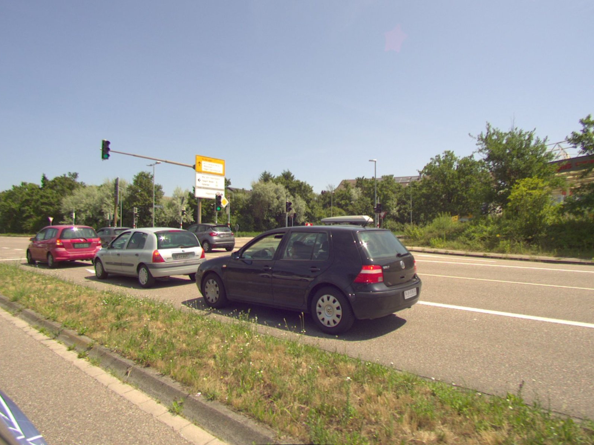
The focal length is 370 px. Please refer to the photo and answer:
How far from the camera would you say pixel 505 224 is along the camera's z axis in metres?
21.5

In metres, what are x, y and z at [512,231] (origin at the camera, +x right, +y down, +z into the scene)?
(11.76, 0.50, 20.20)

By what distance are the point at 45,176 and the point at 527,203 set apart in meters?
76.4

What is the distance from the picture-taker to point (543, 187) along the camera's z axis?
19.4 meters

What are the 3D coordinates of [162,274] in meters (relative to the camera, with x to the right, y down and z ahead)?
(-3.13, 1.16, 8.61)

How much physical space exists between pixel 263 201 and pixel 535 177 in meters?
45.9

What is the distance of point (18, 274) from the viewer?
9790mm

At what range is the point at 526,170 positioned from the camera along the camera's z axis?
74.2 ft

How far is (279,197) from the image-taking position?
212 ft

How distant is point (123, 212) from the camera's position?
2267 inches

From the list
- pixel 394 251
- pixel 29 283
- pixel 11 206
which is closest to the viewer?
pixel 394 251

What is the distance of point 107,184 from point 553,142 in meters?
57.6

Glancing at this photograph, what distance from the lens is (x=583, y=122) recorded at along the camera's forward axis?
19.5 meters

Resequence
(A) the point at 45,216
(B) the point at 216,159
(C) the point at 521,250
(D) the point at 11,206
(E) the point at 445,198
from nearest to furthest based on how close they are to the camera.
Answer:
(C) the point at 521,250, (B) the point at 216,159, (E) the point at 445,198, (A) the point at 45,216, (D) the point at 11,206

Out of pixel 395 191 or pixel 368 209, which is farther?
pixel 395 191

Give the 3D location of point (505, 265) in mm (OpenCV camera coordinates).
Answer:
(7129, 1441, 12649)

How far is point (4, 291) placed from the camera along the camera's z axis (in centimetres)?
760

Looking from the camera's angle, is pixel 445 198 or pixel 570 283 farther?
pixel 445 198

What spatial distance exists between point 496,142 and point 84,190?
58.4 m

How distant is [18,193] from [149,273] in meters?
75.0

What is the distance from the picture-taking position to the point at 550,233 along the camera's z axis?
19.2 meters

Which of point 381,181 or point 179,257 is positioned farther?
point 381,181

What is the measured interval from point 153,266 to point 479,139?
75.6 feet
